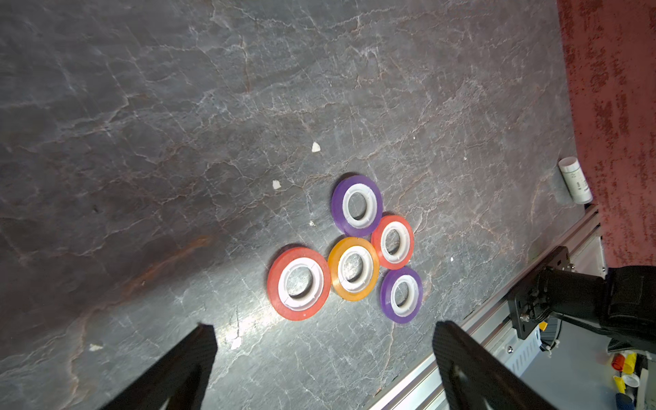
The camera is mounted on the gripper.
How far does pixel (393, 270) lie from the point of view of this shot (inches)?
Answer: Approximately 9 in.
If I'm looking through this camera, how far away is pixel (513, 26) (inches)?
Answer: About 15 in.
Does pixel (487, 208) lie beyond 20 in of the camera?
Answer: no
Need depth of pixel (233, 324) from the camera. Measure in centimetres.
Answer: Maybe 17 cm.
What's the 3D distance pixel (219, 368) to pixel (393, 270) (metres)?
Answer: They're about 0.17 m apart.
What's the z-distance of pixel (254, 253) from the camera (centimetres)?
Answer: Close to 18 cm.
